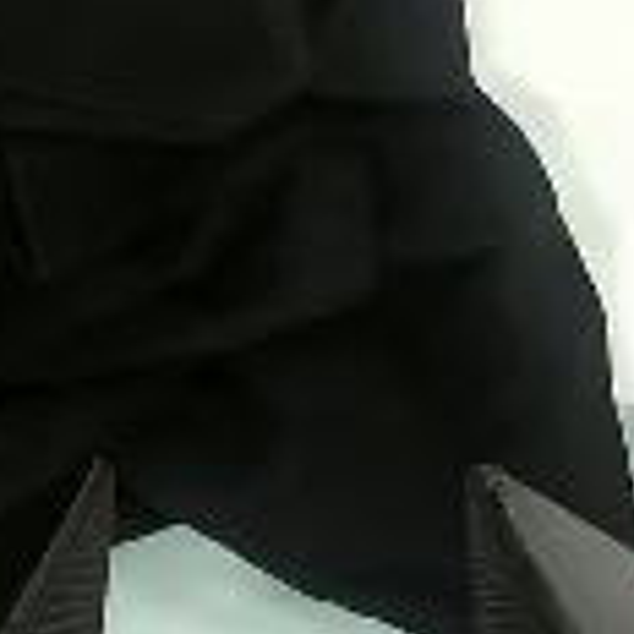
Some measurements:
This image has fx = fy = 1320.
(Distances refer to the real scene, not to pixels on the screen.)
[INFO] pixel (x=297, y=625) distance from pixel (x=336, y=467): 4.5 centimeters
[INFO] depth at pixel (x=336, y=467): 32.0 centimeters
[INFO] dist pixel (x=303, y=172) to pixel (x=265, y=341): 4.3 centimeters
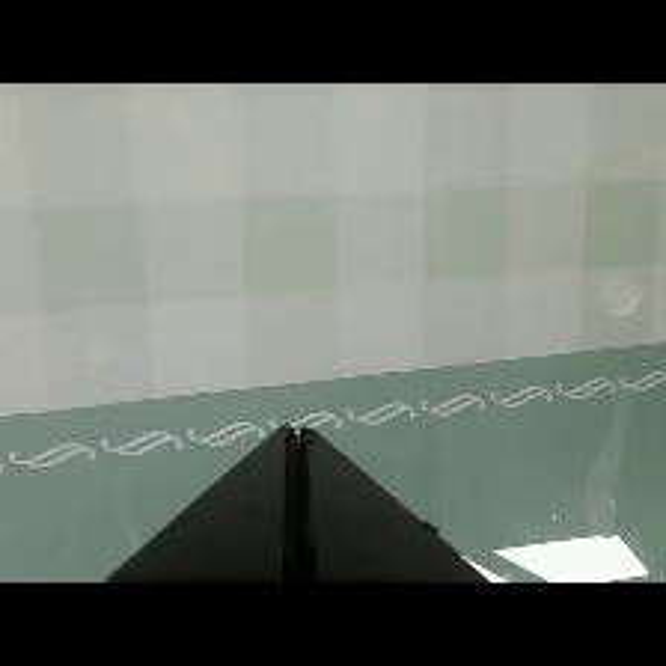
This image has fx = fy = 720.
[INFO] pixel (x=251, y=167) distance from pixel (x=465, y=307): 11.2 centimeters
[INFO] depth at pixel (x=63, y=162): 26.0 centimeters
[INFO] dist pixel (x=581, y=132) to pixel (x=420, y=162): 7.6 centimeters
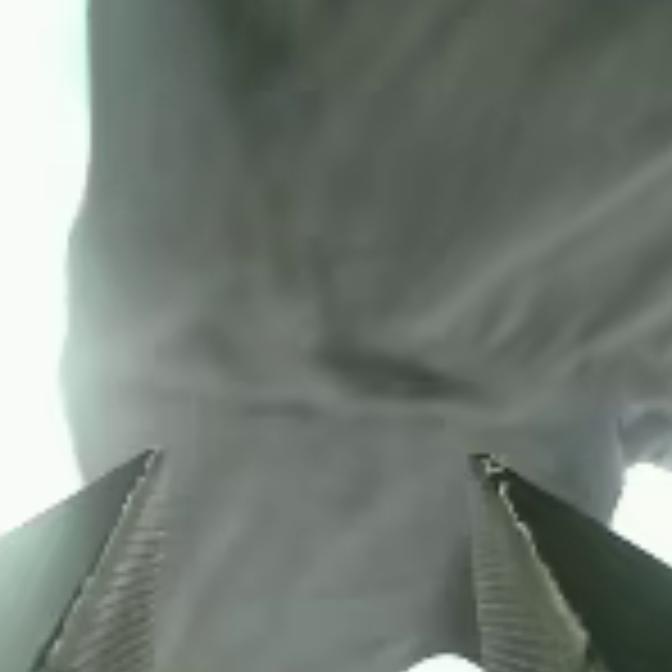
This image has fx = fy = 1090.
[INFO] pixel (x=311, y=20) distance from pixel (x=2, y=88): 5.6 centimeters
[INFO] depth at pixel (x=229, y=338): 23.6 centimeters
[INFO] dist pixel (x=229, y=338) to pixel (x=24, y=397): 4.5 centimeters
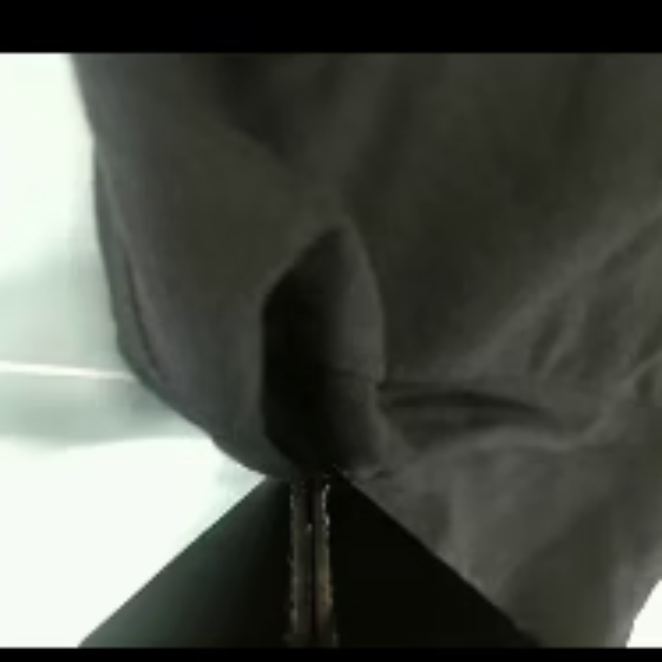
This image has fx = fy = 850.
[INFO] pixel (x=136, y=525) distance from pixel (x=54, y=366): 4.4 centimeters
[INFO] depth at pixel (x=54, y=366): 13.8 centimeters
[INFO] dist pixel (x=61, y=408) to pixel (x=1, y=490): 1.9 centimeters
